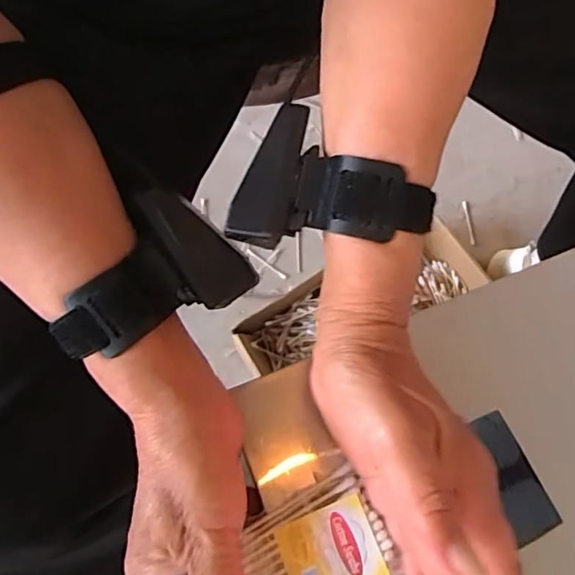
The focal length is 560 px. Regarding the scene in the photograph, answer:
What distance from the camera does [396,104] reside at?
0.784 ft

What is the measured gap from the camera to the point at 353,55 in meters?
0.244

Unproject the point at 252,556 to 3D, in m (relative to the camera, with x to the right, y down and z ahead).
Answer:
(-0.016, 0.124, 0.271)

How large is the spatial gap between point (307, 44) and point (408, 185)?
18.8 centimetres

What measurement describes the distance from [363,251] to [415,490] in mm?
98

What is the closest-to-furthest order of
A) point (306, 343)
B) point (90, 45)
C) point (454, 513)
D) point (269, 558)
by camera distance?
point (454, 513)
point (269, 558)
point (90, 45)
point (306, 343)

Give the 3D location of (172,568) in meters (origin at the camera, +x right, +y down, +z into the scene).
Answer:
(-0.049, 0.120, 0.253)

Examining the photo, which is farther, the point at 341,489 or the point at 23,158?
the point at 341,489

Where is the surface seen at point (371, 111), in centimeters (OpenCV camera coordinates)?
(3.7, -7.8, 24.3)

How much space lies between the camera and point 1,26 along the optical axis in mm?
262

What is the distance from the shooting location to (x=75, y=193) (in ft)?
0.850

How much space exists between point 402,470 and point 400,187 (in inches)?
4.57

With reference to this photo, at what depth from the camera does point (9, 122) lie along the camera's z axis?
0.245 meters

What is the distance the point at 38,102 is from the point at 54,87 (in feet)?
0.054

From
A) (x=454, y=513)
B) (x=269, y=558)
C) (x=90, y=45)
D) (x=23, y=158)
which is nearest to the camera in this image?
(x=454, y=513)

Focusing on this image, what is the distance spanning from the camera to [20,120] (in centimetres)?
24.8

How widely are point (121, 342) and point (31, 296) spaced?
0.048 metres

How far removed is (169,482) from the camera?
0.255 m

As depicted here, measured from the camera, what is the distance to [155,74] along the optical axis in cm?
34.9

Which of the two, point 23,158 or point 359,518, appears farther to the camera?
point 359,518

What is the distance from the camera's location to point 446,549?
0.663 ft

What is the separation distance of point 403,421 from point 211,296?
11.2 cm

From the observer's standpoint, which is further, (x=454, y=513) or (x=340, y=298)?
(x=340, y=298)
